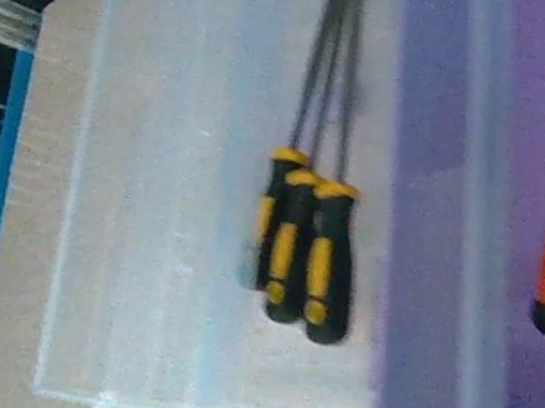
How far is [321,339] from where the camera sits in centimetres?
25.7

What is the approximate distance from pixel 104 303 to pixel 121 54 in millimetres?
124

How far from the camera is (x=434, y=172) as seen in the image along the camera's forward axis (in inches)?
9.91

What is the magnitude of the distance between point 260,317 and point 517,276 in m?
0.110

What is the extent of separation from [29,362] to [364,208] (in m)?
0.464

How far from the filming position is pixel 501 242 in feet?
0.696

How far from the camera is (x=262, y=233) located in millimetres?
292

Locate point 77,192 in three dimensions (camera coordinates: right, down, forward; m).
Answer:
(-0.090, -0.006, 0.341)

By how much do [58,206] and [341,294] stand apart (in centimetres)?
46.5

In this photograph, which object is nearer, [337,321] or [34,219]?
[337,321]

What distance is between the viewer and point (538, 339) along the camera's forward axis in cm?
27.8

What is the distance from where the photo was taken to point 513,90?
31.4cm

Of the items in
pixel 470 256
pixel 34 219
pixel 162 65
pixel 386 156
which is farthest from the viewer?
pixel 34 219

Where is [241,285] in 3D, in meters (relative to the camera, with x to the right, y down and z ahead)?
(-0.012, 0.034, 0.297)

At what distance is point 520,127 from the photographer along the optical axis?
306 mm

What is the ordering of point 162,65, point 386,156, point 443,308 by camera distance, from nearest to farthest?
point 443,308, point 386,156, point 162,65

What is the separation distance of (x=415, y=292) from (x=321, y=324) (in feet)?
0.120

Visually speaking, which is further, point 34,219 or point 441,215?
point 34,219

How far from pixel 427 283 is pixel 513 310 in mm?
71

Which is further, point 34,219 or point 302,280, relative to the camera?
point 34,219

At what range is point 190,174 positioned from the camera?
1.015 ft

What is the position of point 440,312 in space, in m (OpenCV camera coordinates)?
(0.057, 0.037, 0.234)

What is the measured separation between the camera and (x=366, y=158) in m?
0.272
